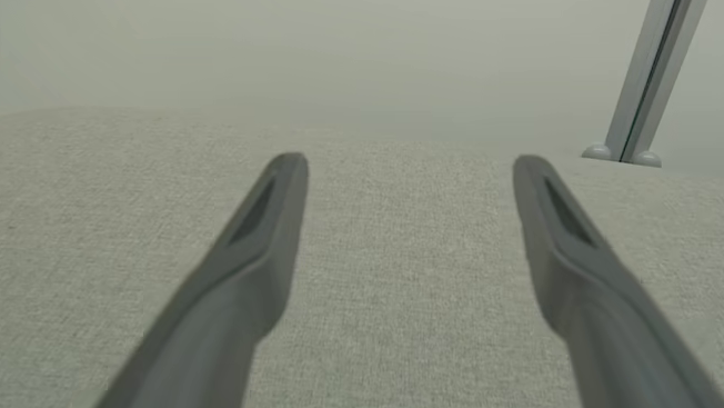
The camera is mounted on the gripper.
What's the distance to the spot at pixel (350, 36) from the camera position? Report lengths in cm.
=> That's 68.9 cm.
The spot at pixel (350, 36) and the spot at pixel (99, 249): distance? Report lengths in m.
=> ~0.467 m
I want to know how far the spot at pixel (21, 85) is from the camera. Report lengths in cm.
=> It's 80.6 cm away.
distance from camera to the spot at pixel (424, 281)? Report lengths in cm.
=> About 29.1 cm.
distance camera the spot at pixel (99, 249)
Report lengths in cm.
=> It's roughly 30.7 cm from the lens.
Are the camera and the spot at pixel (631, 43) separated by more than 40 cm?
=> Yes
